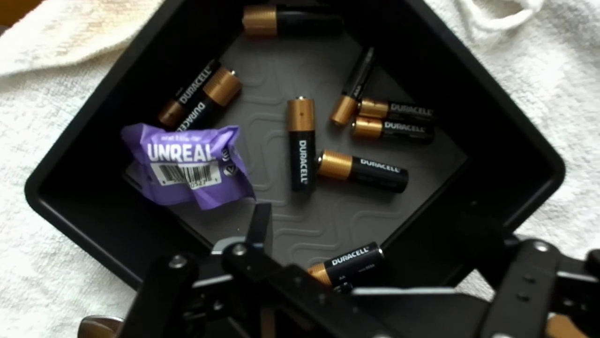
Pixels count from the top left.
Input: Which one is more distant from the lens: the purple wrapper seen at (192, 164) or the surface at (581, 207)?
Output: the surface at (581, 207)
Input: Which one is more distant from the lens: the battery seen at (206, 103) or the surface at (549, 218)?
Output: the surface at (549, 218)
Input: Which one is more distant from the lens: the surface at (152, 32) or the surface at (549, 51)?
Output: the surface at (549, 51)
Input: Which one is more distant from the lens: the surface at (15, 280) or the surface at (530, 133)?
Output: the surface at (15, 280)
